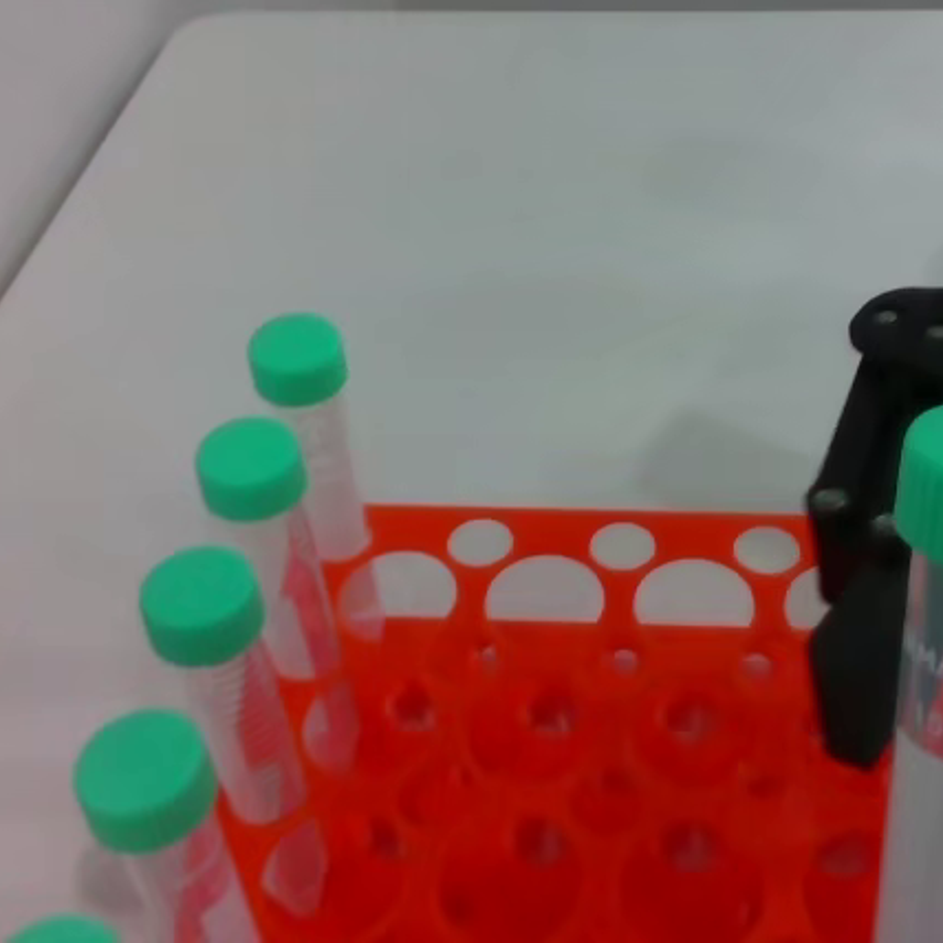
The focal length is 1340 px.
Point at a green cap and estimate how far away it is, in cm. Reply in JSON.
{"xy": [144, 776], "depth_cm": 22.0}
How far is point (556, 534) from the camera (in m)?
0.35
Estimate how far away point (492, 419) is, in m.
0.46
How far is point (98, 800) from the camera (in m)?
0.22
